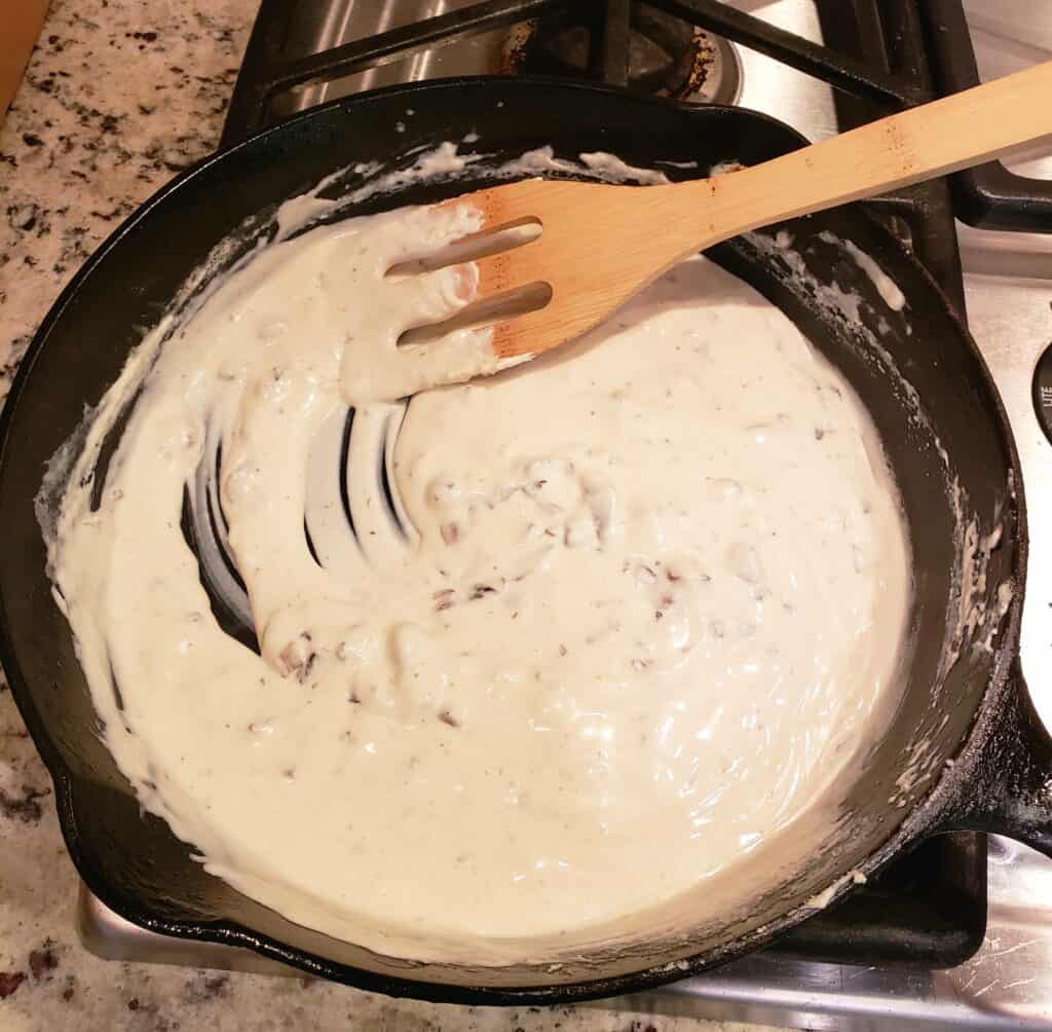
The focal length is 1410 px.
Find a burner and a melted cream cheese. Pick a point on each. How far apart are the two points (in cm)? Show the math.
Burner: at (649, 54), depth ≈ 48.3 cm
Melted cream cheese: at (505, 604), depth ≈ 42.5 cm
Offset in the image plane ≈ 19.2 cm
Depth offset = 48.3 − 42.5 = 5.8 cm
Straight-line distance = √(offset in the image plane² + depth offset²) = √(19.2² + 5.8²) = 20.1 cm
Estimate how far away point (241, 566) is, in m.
0.432
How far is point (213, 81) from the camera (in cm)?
50.2
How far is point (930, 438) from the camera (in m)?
0.450
